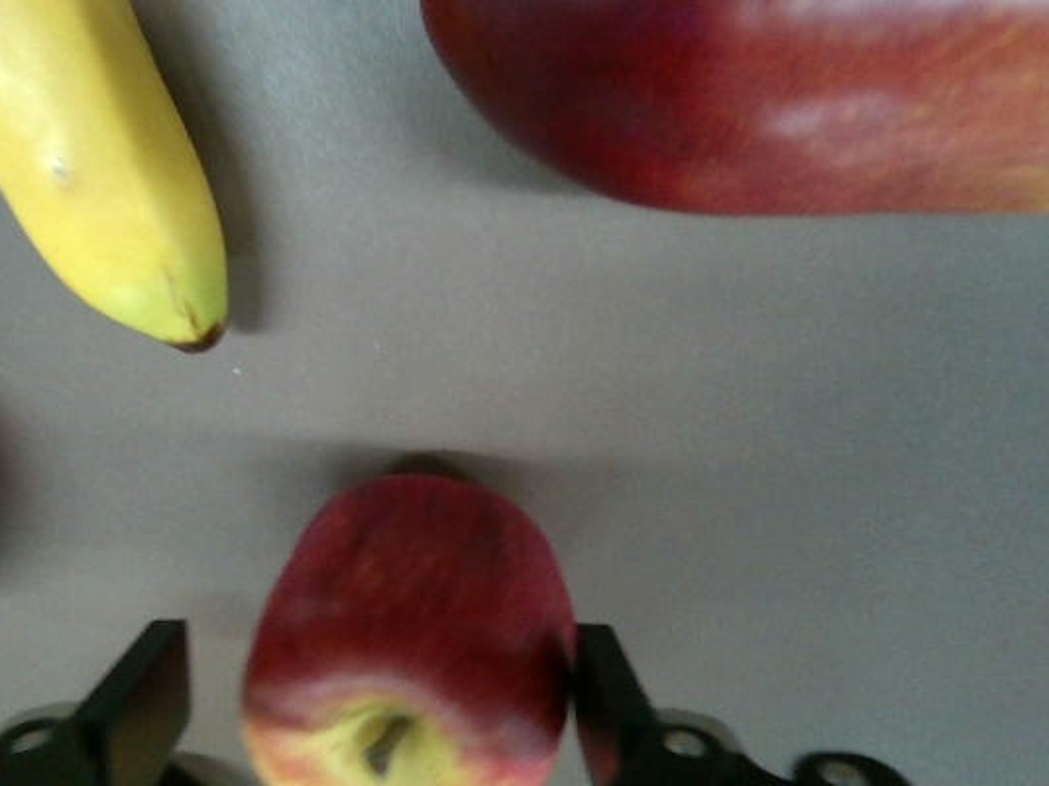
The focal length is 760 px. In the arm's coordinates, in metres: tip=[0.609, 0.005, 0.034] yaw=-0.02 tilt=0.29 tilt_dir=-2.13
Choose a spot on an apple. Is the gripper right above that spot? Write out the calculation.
Apple: pixel (405, 674)
Spot straight below the gripper: (378, 673)
Error right in the picture ≈ 0.011 m
Error up in the picture ≈ 0.021 m
Picture right, in the arm's axes = (cos(yaw), sin(yaw)) = (cos(-0.02), sin(-0.02)) = (1.000, -0.020)
Picture up, in the arm's axes = (-sin(yaw), cos(yaw)) = (0.020, 1.000)
Move = error right × picture right + error up × picture up = 0.011 × (1.000, -0.020) + 0.021 × (0.020, 1.000) = (0.011, 0.021) m
Target = tip + move = (0.609, 0.005) + (0.011, 0.021) = (0.620, 0.026) m
Distance to move = √(0.011² + 0.021²) = 0.024 m
Lined up (within 0.02 m)? 0.024 ≥ 0.02, so no
